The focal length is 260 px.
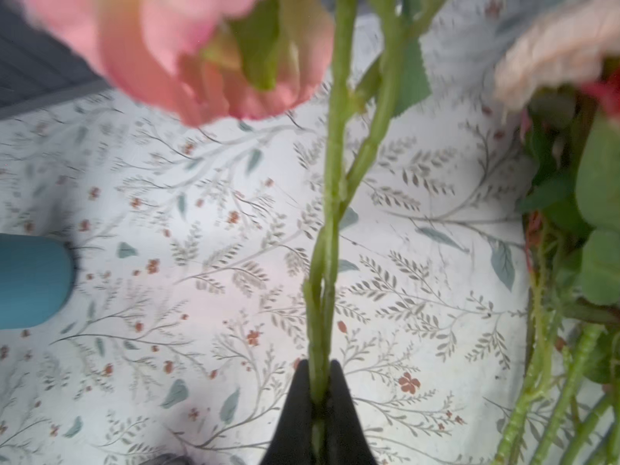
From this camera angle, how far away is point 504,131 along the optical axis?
0.695 feet

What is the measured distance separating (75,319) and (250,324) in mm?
228

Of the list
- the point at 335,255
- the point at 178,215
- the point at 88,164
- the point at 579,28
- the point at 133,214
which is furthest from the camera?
the point at 88,164

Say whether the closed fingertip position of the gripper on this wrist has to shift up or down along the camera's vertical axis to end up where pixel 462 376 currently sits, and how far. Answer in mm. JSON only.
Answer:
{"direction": "down", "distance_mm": 52}

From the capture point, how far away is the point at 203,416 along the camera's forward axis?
0.815ft

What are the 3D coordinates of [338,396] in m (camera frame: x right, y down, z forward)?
(0.008, 0.043, 0.074)

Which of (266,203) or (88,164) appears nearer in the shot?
(266,203)

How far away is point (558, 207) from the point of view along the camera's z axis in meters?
0.147

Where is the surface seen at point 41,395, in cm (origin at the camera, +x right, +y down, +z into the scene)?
(-30.3, 17.4, 31.1)

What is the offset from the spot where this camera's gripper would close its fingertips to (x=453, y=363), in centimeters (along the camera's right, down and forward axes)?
(10.7, 4.4, 10.0)

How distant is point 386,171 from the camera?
0.237 m

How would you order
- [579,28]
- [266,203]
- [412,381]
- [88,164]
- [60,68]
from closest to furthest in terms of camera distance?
[579,28] < [412,381] < [266,203] < [88,164] < [60,68]

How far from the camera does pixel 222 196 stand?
0.286 m

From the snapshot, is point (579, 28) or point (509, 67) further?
point (509, 67)

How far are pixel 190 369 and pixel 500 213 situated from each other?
1.010ft

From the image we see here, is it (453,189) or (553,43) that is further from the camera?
(453,189)

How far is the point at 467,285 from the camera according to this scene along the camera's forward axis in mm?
201

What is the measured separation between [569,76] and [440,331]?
17.0cm

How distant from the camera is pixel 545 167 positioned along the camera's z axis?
0.157 m

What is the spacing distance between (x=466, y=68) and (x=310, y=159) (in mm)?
164

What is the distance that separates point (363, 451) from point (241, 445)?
228 mm

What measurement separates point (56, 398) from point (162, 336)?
0.493ft

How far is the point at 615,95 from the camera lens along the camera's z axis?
4.55 inches

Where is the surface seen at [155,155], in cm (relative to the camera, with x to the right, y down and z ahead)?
(-18.9, -8.9, 32.7)

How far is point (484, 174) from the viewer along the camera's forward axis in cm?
21.1

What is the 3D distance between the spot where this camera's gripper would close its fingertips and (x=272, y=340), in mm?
157

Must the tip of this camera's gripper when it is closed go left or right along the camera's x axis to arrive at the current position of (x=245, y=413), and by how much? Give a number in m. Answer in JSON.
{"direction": "left", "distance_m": 0.059}
